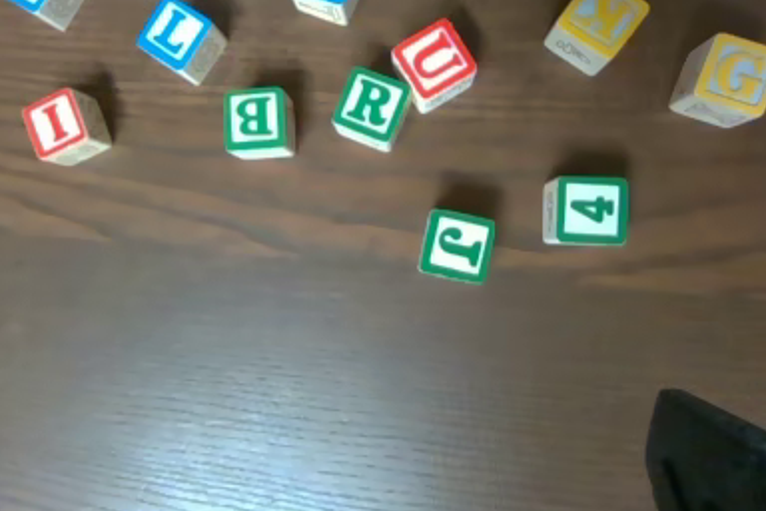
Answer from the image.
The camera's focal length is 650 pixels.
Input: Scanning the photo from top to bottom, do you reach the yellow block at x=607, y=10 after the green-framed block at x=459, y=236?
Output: no
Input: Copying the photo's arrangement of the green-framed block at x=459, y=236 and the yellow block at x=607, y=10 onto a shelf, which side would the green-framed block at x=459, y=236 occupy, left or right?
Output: left
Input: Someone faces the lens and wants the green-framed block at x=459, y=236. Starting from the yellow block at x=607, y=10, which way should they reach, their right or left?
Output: right
